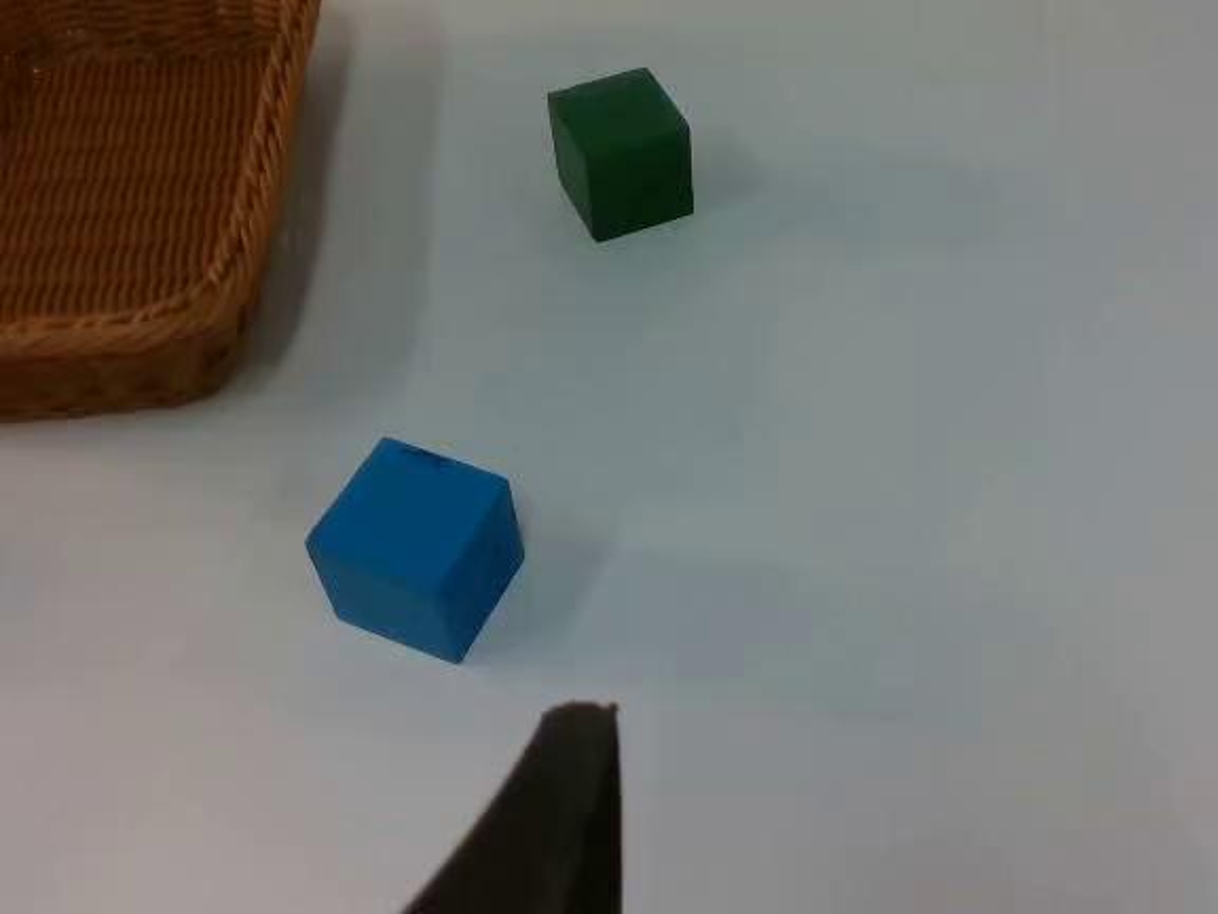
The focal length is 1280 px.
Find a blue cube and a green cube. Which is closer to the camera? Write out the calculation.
Blue cube: at (415, 553), depth ≈ 41.7 cm
Green cube: at (622, 136), depth ≈ 54.4 cm
Compare the depths: 41.7 < 54.4
Closer to the camera: blue cube
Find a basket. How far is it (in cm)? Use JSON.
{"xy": [153, 41], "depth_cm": 66.3}
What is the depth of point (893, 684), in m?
0.430
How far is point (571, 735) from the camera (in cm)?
10.8
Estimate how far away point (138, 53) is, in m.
0.664
